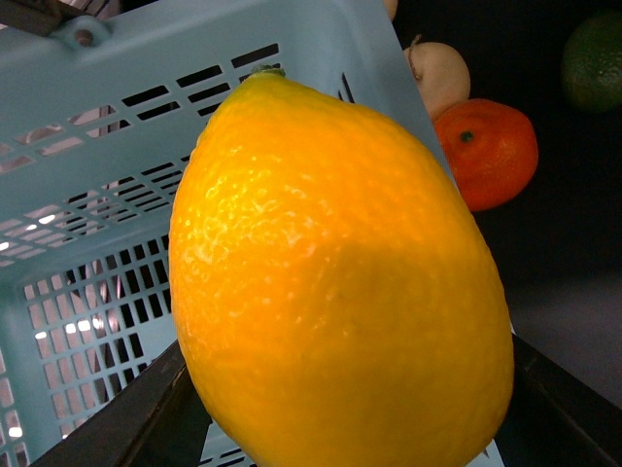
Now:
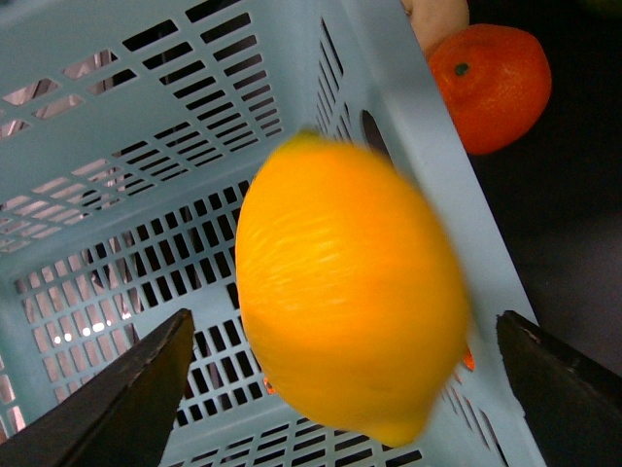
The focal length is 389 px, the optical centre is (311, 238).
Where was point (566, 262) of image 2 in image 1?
[539, 316]
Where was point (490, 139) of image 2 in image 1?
[483, 200]
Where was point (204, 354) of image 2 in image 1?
hidden
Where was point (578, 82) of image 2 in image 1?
[558, 160]
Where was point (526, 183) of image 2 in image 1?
[508, 241]
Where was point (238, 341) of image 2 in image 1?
hidden
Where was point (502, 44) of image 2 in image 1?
[502, 120]
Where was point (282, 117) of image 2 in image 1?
hidden
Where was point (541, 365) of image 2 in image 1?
on the gripper
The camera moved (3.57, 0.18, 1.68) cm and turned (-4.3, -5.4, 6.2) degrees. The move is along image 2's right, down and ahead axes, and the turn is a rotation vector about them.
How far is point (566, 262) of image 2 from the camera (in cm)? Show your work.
Match in image 1: (539, 316)
Lens distortion: small
Corrected for the turn = (539, 316) rotated by (4.3, 5.4, -6.2) degrees = (595, 262)
Disparity in x = 595 - 566 = 29 px
Pixels from centre = 595 - 311 = 284 px
Depth = (focal length × move right - pixels from centre × move ahead) / disparity = (389 × 3.57 - 284 × 1.68) / 29 = (1388.73 - 477.12) / 29 = 911.61 / 29 = 31.4 cm
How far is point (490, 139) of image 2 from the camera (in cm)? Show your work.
Match in image 1: (483, 200)
Lens distortion: small
Corrected for the turn = (483, 200) rotated by (4.3, 5.4, -6.2) degrees = (524, 146)
Disparity in x = 524 - 490 = 34 px
Pixels from centre = 524 - 311 = 213 px
Depth = (focal length × move right - pixels from centre × move ahead) / disparity = (389 × 3.57 - 213 × 1.68) / 34 = (1388.73 - 357.84) / 34 = 1030.89 / 34 = 30.3 cm
